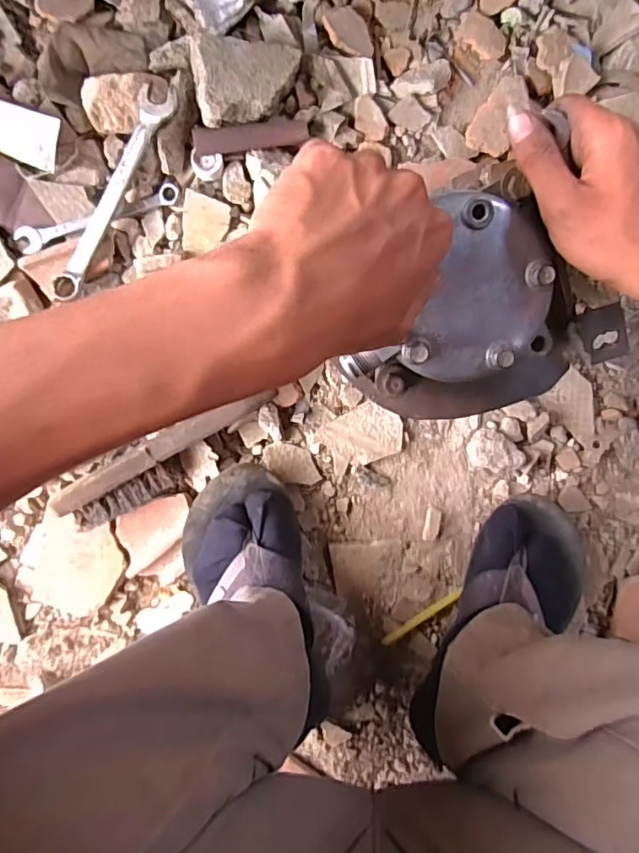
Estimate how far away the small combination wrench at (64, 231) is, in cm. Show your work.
Opposite edges: (14, 245), (181, 190)
Physical span across the view: about 16.3 cm
Apparent span = sqrt((181 - 14)^2 + (245 - 190)^2) = 176 px
Focal length: about 540 px
Depth = focal length * physical span / apparent span = 540 * 16.3 / 176 = 50.0 cm
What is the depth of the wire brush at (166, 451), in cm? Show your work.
Opposite edges: (50, 509), (267, 392)
Physical span across the view: about 23.2 cm
Apparent span = sqrt((267 - 50)^2 + (509 - 392)^2) = 247 px
Depth = focal length * physical span / apparent span = 540 * 23.2 / 247 = 50.7 cm
